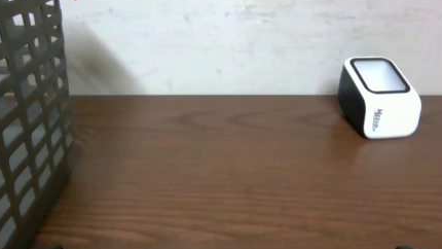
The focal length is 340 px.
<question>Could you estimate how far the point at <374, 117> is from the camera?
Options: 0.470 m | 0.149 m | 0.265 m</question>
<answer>0.470 m</answer>
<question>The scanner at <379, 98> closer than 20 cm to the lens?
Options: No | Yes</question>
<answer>No</answer>
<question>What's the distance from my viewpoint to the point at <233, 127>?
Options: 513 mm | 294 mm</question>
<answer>513 mm</answer>
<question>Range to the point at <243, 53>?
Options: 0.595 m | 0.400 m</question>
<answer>0.595 m</answer>
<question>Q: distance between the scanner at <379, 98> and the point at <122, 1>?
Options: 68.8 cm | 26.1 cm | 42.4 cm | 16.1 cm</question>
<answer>42.4 cm</answer>
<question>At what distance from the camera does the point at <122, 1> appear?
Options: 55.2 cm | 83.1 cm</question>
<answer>55.2 cm</answer>
